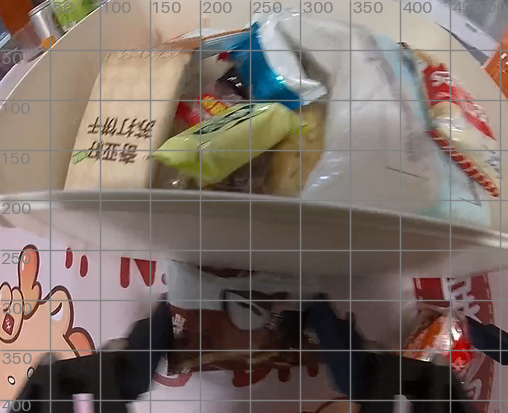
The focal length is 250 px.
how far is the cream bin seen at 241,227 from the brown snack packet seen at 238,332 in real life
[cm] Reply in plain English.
It's about 7.4 cm.

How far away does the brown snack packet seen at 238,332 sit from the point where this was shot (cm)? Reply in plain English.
Roughly 10.6 cm from the viewpoint.

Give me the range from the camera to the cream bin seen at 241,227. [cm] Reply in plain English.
The depth is 5.6 cm.

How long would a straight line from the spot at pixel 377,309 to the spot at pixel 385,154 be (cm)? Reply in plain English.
My estimate is 9.0 cm.

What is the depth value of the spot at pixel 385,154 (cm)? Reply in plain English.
The spot at pixel 385,154 sits about 7.4 cm away.

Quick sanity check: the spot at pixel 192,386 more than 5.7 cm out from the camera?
Yes

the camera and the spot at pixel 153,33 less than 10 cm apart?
No

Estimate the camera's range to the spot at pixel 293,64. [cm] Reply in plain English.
I'd say 11.9 cm.

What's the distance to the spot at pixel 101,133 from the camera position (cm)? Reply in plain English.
I'd estimate 11.3 cm.

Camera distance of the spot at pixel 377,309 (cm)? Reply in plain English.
11.8 cm, roughly.

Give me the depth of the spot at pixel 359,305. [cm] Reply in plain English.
That's 11.8 cm.

